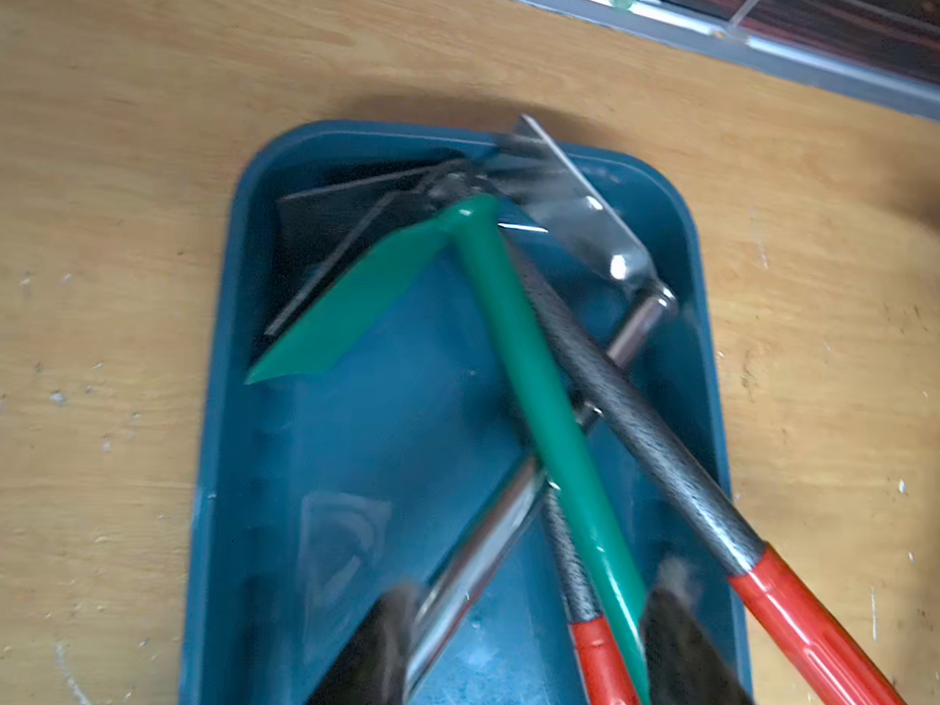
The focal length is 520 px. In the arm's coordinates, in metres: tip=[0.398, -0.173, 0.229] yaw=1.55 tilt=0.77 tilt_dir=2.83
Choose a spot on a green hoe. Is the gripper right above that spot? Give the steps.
Green hoe: pixel (526, 365)
Going straight down, the gripper lands at: (408, 515)
Error right in the picture ≈ 0.042 m
Error up in the picture ≈ 0.067 m
Picture right, in the arm's axes = (cos(yaw), sin(yaw)) = (cos(1.55), sin(1.55)) = (0.021, 1.000)
Picture up, in the arm's axes = (-sin(yaw), cos(yaw)) = (-1.000, 0.021)
Move = error right * picture right + error up * picture up = 0.042 * (0.021, 1.000) + 0.067 * (-1.000, 0.021) = (-0.066, 0.043) m
Target = tip + move = (0.398, -0.173) + (-0.066, 0.043) = (0.332, -0.130) m
Distance to move = sqrt((-0.066)^2 + 0.043^2) = 0.079 m
Lined up (within 0.02 m)? 0.079 >= 0.02, so no
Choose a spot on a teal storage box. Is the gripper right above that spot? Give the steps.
Teal storage box: pixel (318, 464)
Going straight down, the gripper lands at: (408, 515)
Error right in the picture ≈ -0.051 m
Error up in the picture ≈ 0.027 m
Picture right, in the arm's axes = (cos(yaw), sin(yaw)) = (cos(1.55), sin(1.55)) = (0.021, 1.000)
Picture up, in the arm's axes = (-sin(yaw), cos(yaw)) = (-1.000, 0.021)
Move = error right * picture right + error up * picture up = -0.051 * (0.021, 1.000) + 0.027 * (-1.000, 0.021) = (-0.028, -0.050) m
Target = tip + move = (0.398, -0.173) + (-0.028, -0.050) = (0.370, -0.223) m
Distance to move = sqrt((-0.028)^2 + (-0.050)^2) = 0.057 m
Lined up (within 0.02 m)? 0.057 >= 0.02, so no
